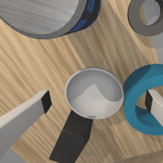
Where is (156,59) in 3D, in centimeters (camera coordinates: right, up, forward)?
(11.9, 3.5, 19.0)

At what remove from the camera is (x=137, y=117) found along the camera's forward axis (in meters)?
0.193

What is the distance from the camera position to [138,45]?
188mm

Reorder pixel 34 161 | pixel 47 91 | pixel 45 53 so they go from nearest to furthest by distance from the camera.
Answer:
pixel 47 91 → pixel 45 53 → pixel 34 161

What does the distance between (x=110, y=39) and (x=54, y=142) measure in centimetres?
26.6

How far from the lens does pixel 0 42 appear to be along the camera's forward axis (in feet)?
0.778

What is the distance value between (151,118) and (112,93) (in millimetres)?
80

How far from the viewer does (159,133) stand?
0.628 ft

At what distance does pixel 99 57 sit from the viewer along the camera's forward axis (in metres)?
0.210

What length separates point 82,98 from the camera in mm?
242

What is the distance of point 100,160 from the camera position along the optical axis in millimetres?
319

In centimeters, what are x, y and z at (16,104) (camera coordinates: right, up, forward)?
(-12.6, -4.6, 28.9)

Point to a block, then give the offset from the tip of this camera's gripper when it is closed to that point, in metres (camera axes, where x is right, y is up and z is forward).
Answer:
(72, 139), offset (-0.032, -0.076, 0.073)

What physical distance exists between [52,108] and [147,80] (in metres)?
0.193

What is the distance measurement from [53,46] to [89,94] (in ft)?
0.332

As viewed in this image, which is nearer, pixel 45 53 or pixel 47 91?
pixel 47 91

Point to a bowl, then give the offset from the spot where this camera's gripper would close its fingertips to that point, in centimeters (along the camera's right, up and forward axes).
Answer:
(94, 93), offset (0.6, -0.4, 9.3)

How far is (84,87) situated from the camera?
235 mm
